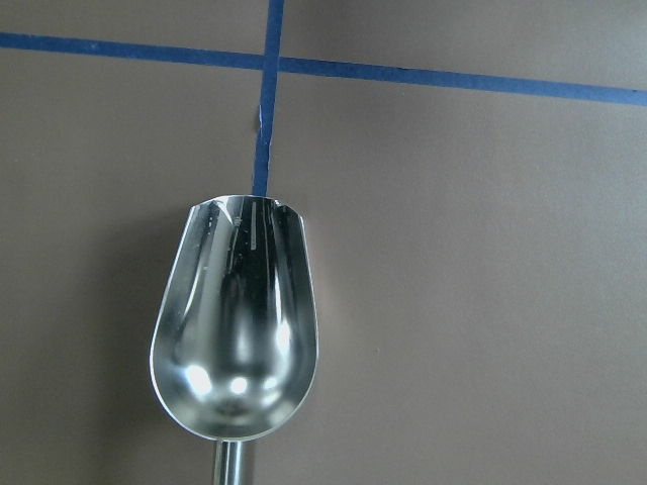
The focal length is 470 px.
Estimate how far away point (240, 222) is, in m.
0.302
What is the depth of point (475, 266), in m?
0.316
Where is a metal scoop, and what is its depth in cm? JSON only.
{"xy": [235, 351], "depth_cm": 28.8}
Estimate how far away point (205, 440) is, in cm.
31.6
